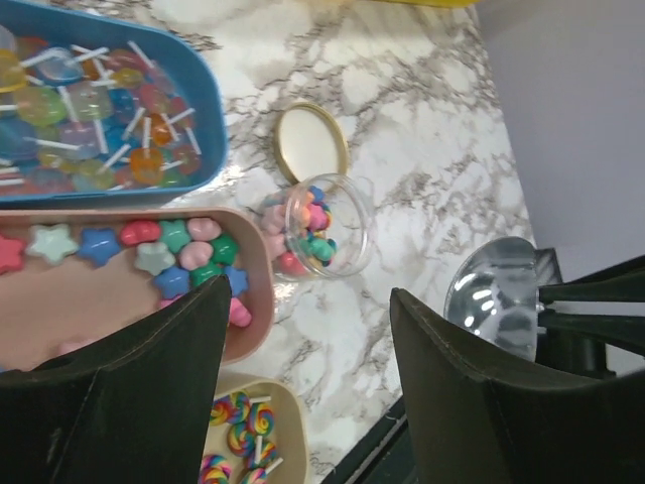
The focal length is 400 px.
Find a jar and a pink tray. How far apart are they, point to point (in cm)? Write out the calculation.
Jar: pixel (316, 224), depth ~ 32.8 cm
Pink tray: pixel (52, 305), depth ~ 22.1 cm
Difference in the image plane ~ 15.6 cm
Depth difference = 32.8 - 22.1 = 10.7 cm
Total distance = sqrt(difference in the image plane**2 + depth difference**2) = sqrt(15.6**2 + 10.7**2) = 18.9 cm
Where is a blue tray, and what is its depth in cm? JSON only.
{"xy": [52, 24], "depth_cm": 21.3}
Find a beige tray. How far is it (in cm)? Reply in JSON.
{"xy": [287, 436], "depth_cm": 29.6}
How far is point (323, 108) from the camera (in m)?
0.396
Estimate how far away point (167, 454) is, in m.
0.094
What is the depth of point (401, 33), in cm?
50.8
